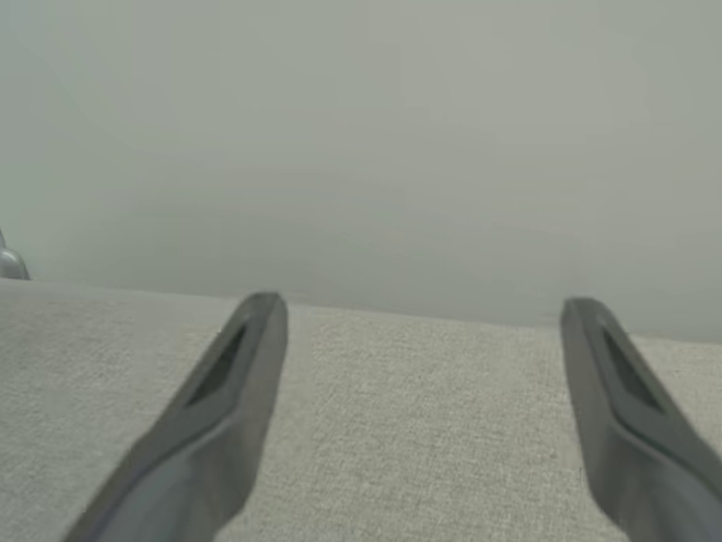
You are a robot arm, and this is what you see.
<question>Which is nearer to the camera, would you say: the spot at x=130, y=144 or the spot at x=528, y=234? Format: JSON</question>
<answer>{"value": "spot at x=528, y=234"}</answer>
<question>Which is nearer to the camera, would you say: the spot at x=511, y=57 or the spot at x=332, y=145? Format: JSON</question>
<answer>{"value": "spot at x=511, y=57"}</answer>
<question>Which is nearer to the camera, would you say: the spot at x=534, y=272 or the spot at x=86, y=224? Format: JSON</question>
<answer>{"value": "spot at x=534, y=272"}</answer>
